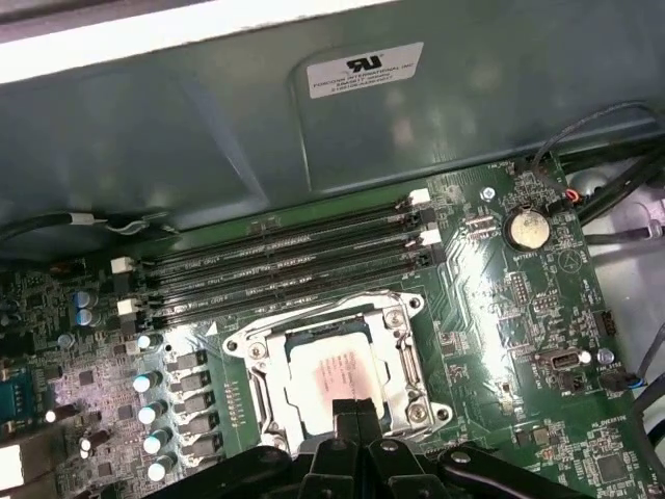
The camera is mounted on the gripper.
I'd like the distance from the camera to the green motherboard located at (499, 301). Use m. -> Depth: 0.210m.
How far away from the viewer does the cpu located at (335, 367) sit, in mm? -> Looks like 198mm.
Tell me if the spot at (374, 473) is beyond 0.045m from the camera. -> Yes.
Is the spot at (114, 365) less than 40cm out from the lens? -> Yes.
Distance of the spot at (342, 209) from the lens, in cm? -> 21.5cm, roughly.
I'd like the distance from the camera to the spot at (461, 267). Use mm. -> The spot at (461, 267) sits about 212mm away.
